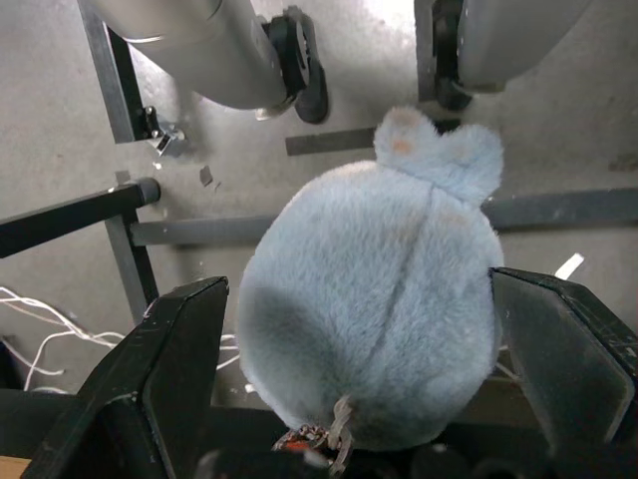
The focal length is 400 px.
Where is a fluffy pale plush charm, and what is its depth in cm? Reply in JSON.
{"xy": [366, 308], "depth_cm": 9.6}
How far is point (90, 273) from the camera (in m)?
0.945
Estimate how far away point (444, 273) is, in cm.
9.8
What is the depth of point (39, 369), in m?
1.098
